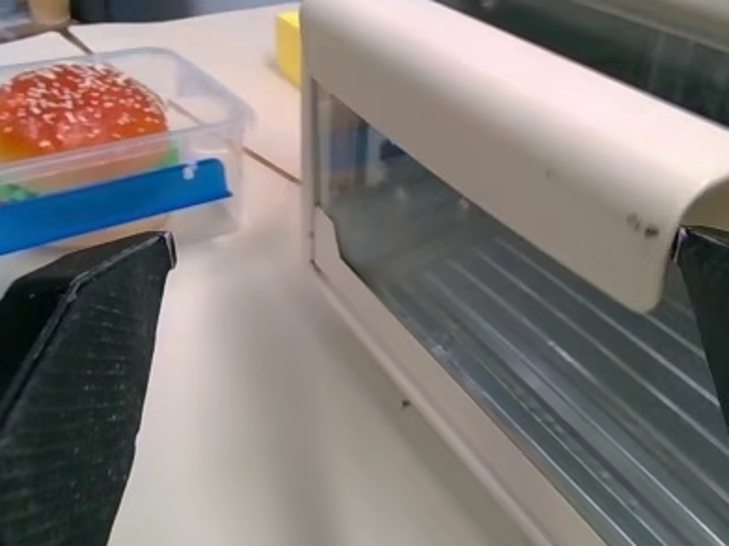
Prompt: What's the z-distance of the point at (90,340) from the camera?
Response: 77 millimeters

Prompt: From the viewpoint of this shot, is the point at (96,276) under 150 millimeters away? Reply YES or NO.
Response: YES

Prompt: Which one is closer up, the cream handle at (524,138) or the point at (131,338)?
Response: The point at (131,338)

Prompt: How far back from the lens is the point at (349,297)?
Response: 288 millimeters

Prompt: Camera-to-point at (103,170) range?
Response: 332 millimeters

